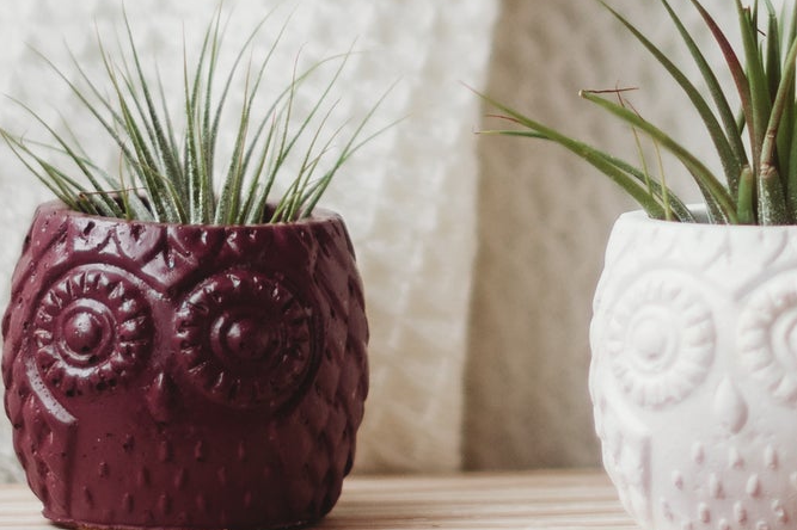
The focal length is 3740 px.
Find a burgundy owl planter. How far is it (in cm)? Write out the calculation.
Location: (184, 371)
Opposite edges: (4, 367), (366, 378)
Span in the image = √((366 − 4)² + (378 − 367)²) = 362 px
Physical span ≈ 6.2 cm
Distance = focal length × physical span ÷ span in the image = 3740 × 6.2 ÷ 362 = 64.1 cm
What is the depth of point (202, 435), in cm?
63.8
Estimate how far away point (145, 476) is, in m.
0.638
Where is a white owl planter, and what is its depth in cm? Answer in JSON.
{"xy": [777, 382], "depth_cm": 62.2}
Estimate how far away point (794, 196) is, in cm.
64.6
